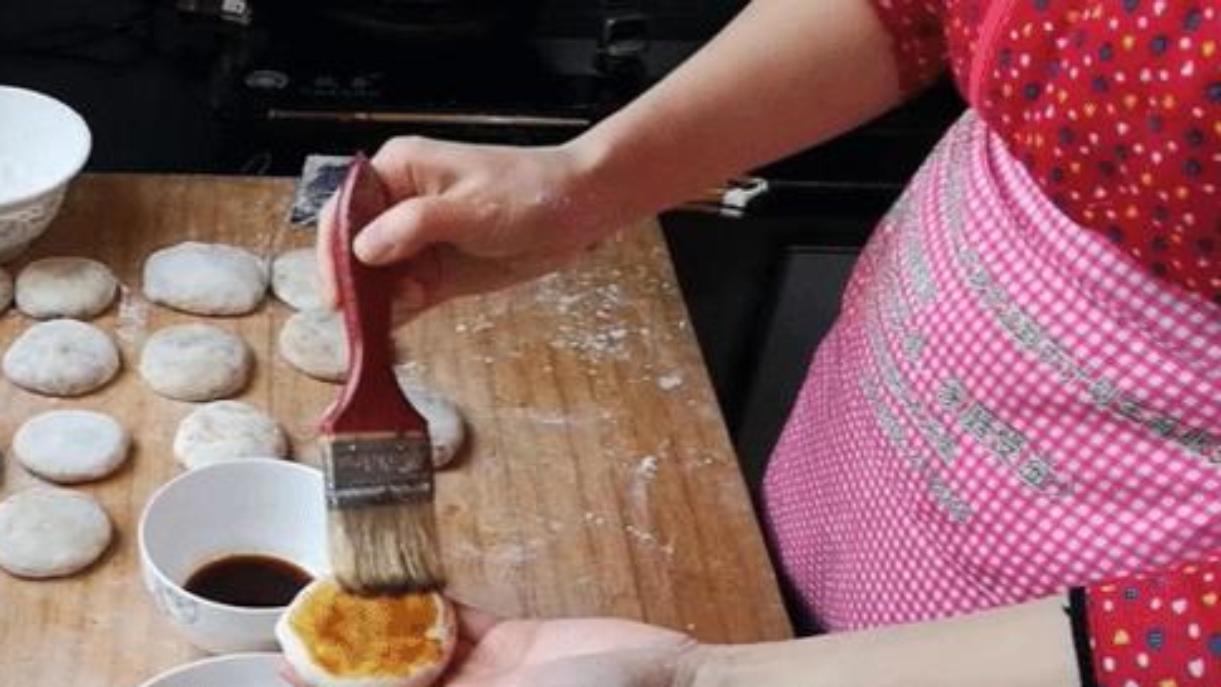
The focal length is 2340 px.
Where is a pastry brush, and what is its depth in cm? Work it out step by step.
Pixel: (376, 424)
Opposite edges: (356, 157), (391, 590)
Size in pixels = sqrt((391 - 356)**2 + (590 - 157)**2) = 434 px
Real size ~ 19.4 cm
Depth = focal length * real size / size in pixels = 2340 * 19.4 / 434 = 104.6 cm
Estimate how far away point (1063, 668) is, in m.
0.932
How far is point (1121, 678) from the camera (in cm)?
91.8
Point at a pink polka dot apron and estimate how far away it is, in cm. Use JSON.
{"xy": [998, 507], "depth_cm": 108.8}
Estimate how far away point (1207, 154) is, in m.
0.956
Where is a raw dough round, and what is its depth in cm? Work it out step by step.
Pixel: (366, 642)
Opposite edges: (275, 635), (454, 645)
Size in pixels = sqrt((454 - 275)**2 + (645 - 635)**2) = 179 px
Real size ~ 8.1 cm
Depth = focal length * real size / size in pixels = 2340 * 8.1 / 179 = 105.9 cm
